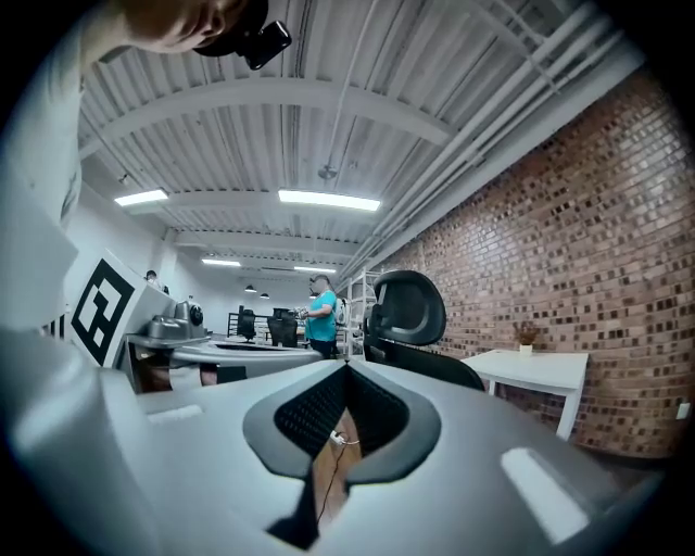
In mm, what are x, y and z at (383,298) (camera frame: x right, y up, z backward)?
(92, -52, -438)

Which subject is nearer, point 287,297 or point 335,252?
point 335,252

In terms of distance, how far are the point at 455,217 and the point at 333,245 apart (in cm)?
288.5

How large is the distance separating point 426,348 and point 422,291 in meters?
2.15

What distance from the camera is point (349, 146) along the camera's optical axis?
1608mm

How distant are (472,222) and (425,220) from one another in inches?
34.12

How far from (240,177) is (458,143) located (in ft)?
9.00

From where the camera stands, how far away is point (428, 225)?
2.21 m

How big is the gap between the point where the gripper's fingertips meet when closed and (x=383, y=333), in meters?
0.32

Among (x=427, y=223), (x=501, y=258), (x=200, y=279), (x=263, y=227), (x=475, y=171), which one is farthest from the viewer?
(x=200, y=279)

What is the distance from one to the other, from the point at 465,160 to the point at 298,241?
3.59 metres

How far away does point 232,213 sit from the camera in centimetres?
279.3

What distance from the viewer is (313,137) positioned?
147.8 centimetres

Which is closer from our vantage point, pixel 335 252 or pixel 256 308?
pixel 335 252

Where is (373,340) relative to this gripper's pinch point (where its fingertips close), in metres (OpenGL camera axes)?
(0.068, -0.110, -0.310)

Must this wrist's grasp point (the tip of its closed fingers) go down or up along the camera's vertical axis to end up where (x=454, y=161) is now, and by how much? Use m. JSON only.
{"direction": "up", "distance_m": 1.218}

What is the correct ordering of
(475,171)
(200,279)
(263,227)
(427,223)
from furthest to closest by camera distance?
(200,279), (263,227), (427,223), (475,171)

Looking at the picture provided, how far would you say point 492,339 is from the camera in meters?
1.18

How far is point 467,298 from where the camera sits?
1527mm

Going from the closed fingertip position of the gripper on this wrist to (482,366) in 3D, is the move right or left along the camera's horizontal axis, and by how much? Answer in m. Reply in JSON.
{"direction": "right", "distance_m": 0.845}

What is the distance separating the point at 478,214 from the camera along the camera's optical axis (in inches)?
55.25

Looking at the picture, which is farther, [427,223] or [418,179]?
[427,223]

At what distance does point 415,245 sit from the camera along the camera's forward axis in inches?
99.72

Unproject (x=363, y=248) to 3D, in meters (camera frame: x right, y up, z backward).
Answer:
(0.293, 0.677, -3.548)

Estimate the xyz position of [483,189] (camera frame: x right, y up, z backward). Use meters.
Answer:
(1.400, 0.937, -1.306)

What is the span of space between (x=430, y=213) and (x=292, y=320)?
265.6cm

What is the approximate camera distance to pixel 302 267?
179.60 inches
